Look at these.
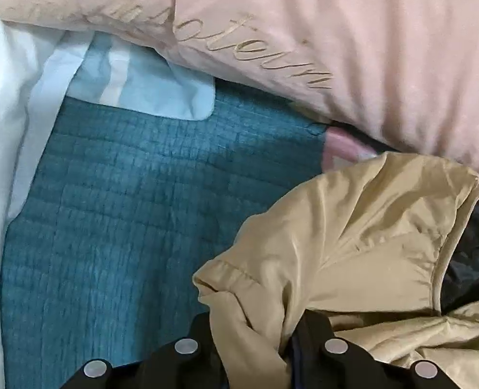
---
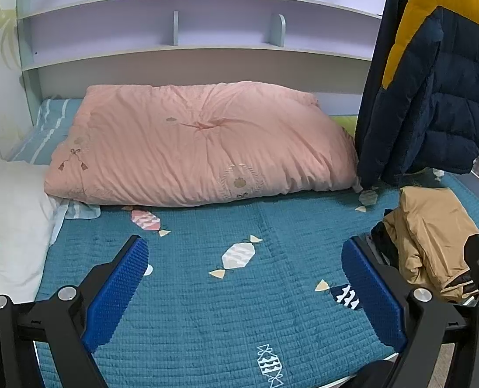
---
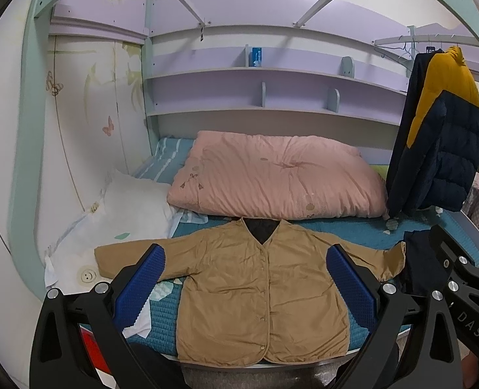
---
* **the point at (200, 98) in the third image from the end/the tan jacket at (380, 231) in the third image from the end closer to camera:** the tan jacket at (380, 231) in the third image from the end
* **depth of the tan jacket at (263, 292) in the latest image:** 53.3 cm
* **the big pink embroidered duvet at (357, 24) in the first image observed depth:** 13.8 cm
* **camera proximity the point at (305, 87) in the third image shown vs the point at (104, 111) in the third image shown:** the point at (104, 111) in the third image shown
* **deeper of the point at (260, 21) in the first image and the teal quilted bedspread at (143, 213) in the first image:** the teal quilted bedspread at (143, 213) in the first image
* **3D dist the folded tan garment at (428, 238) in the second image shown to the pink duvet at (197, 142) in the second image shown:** 63.9 cm
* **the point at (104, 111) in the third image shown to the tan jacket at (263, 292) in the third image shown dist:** 98.0 cm
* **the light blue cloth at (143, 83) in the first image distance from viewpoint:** 23.0 cm
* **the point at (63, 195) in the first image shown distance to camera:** 21.0 cm
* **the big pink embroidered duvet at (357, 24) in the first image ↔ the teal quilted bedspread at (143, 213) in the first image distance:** 19.1 cm
